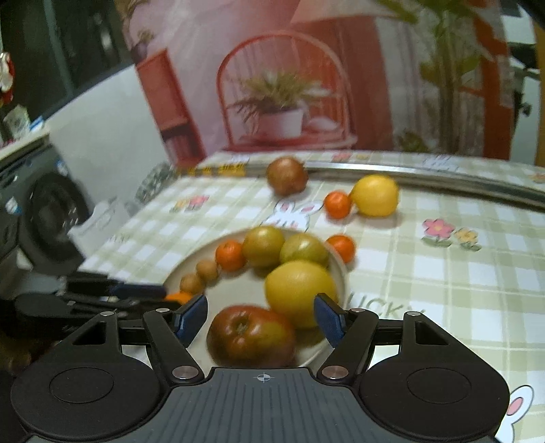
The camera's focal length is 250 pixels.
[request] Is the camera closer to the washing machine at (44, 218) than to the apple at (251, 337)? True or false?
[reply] false
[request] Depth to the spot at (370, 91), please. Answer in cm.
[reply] 55.6 cm
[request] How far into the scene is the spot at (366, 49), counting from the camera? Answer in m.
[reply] 0.481 m
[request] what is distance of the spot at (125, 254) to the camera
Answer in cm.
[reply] 40.3 cm
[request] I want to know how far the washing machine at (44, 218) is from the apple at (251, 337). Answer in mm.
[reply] 1539 mm
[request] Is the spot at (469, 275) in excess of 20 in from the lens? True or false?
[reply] false
